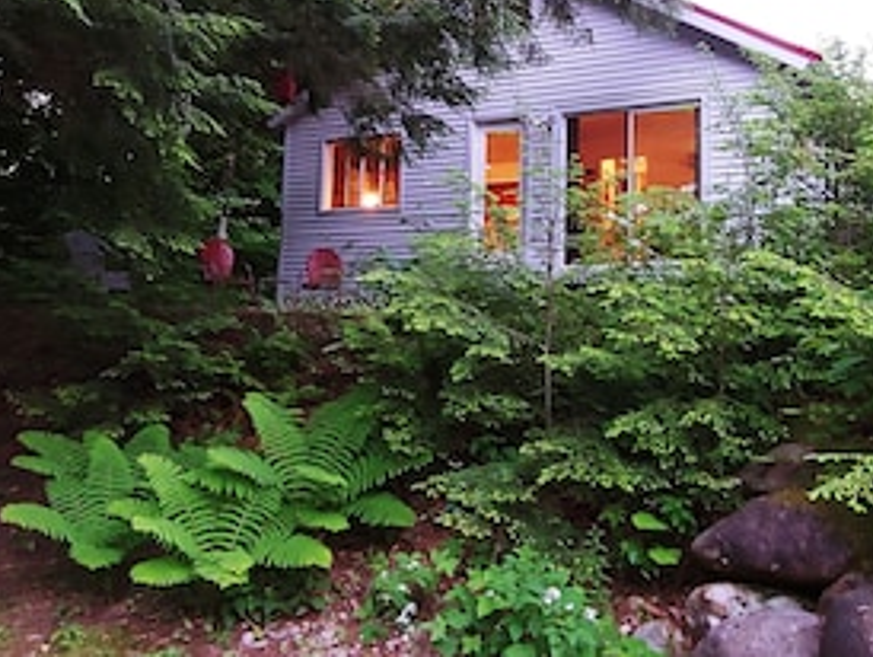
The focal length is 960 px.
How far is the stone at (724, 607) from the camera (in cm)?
389.8
